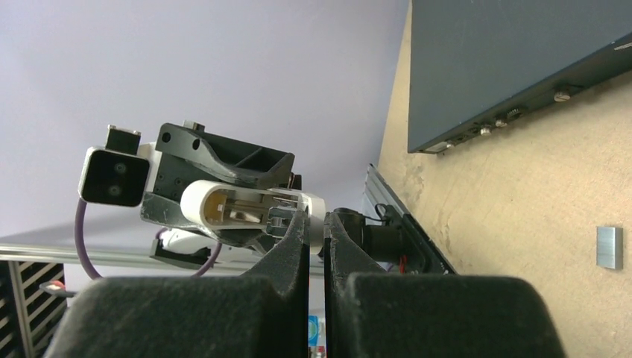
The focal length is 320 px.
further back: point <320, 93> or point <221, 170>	Point <320, 93>
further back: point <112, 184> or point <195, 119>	Point <195, 119>
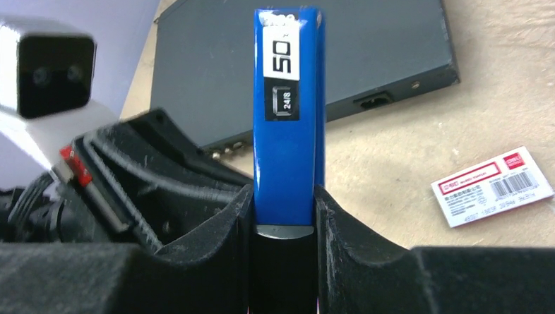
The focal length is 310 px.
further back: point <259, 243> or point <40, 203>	Point <40, 203>
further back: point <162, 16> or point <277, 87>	Point <162, 16>
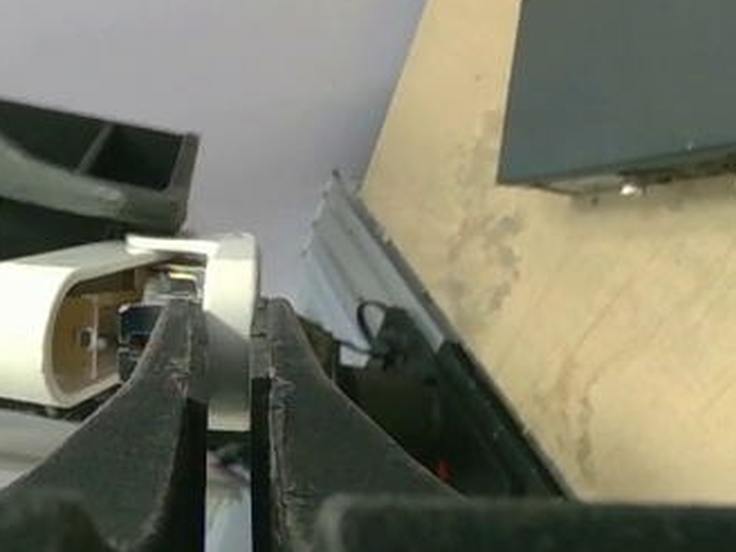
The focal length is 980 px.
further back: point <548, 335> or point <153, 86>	Point <153, 86>
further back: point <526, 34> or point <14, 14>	Point <14, 14>
